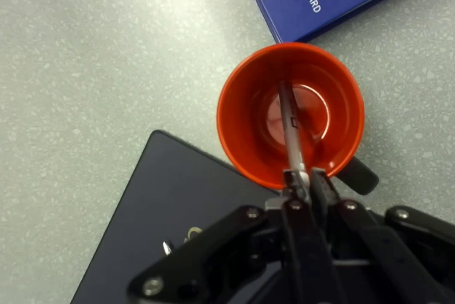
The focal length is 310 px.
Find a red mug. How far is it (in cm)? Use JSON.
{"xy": [239, 139], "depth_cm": 21.6}
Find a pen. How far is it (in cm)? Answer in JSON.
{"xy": [290, 122], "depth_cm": 20.2}
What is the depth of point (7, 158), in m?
0.337
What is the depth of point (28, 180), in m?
0.334
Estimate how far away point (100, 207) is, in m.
0.319
